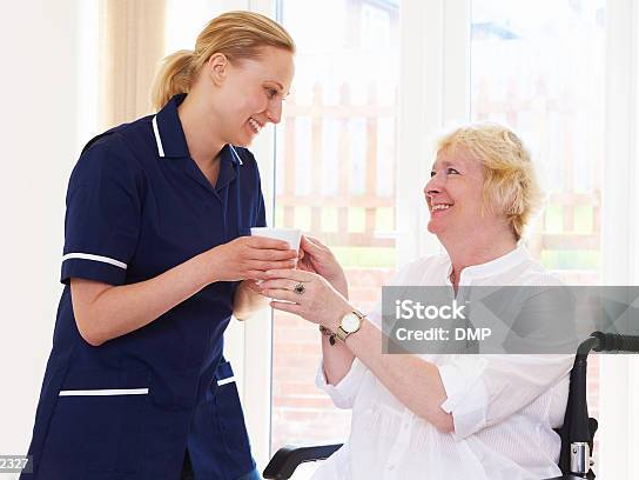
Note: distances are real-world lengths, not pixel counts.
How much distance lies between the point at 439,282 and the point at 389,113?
118 cm

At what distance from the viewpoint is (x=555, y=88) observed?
2758 millimetres

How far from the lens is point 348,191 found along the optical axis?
2944mm

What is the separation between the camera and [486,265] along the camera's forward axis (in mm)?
1740

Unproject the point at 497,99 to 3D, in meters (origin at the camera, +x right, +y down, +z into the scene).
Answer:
(0.56, -0.44, 2.82)

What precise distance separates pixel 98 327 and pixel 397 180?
1531 mm

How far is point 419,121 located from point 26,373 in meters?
1.52

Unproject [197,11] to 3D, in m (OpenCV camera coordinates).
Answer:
(-0.41, -0.76, 2.98)

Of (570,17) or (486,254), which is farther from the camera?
(570,17)

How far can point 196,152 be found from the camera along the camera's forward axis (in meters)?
1.72

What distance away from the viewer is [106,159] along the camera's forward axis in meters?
1.56

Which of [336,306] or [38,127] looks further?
[38,127]

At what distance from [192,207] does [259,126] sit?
22 cm

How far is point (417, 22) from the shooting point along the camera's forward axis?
9.40ft

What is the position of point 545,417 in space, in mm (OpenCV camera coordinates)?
(419, 327, 1650)

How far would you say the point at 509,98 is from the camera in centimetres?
280

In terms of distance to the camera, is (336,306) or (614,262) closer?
(336,306)

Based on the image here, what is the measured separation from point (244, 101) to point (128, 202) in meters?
0.30

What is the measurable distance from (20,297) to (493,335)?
1815 millimetres

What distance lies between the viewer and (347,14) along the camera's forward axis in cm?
298

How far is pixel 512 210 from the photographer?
68.8 inches
